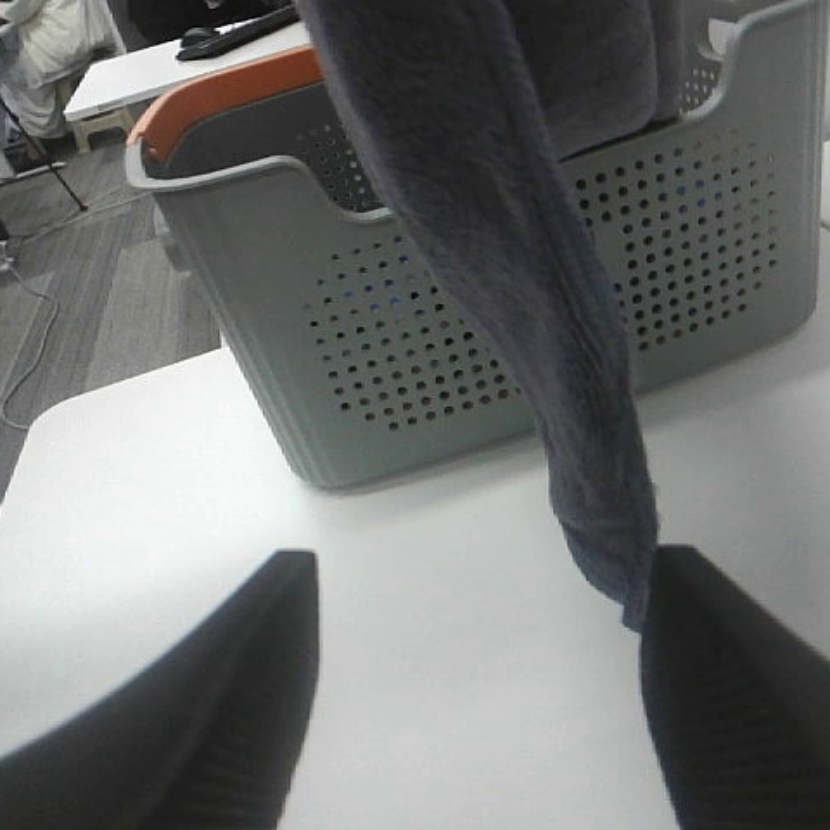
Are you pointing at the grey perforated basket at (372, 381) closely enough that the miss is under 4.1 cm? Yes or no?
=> No.
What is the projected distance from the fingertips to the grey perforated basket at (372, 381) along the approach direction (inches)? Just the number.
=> 11.9
